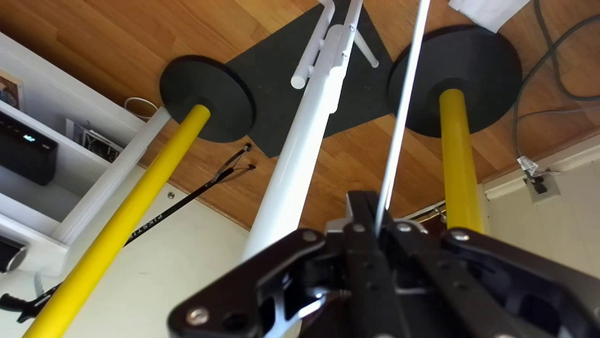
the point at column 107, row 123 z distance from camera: 1.28 metres
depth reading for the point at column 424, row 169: 1.29 metres
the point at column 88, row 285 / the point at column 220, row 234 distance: 0.98 metres
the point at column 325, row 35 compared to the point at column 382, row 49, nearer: the point at column 325, row 35
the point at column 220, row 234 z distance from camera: 1.73 metres
